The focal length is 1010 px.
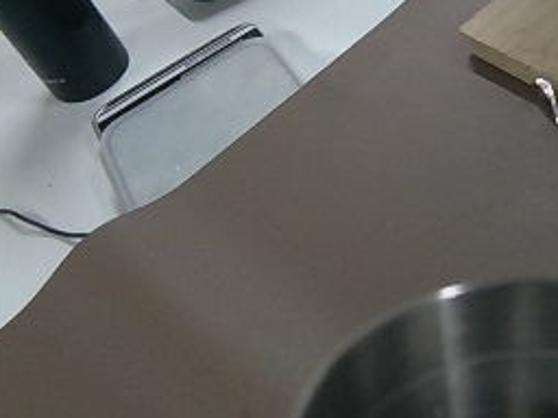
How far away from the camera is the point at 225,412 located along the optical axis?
0.457 m

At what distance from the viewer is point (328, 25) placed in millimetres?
792

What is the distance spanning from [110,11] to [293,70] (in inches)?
11.40

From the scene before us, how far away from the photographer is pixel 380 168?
51.2 cm

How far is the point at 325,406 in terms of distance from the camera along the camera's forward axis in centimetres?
21.0

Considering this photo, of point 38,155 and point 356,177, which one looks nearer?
point 356,177

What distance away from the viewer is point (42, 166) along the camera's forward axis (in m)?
0.826

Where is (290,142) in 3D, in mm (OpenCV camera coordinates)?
(6, -36, 554)

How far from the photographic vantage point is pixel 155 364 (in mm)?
492

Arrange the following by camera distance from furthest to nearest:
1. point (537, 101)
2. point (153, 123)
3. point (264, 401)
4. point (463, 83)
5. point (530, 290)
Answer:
point (153, 123) > point (463, 83) > point (537, 101) > point (264, 401) > point (530, 290)

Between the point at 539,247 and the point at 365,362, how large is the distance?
0.243m

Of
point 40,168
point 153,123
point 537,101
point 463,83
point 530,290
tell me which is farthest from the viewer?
point 40,168

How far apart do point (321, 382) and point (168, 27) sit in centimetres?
71.1

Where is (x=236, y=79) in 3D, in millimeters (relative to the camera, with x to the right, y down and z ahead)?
(-30, -93, 736)

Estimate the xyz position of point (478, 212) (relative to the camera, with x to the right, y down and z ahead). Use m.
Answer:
(0.092, 0.002, 0.467)

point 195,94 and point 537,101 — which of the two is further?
point 195,94

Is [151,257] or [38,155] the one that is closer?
[151,257]

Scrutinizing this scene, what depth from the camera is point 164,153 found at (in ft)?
2.344

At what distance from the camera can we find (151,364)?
49.3cm

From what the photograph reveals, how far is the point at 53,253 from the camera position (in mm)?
750

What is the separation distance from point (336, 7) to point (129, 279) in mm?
355

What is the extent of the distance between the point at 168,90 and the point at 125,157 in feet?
0.225

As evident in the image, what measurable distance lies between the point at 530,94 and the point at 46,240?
400mm
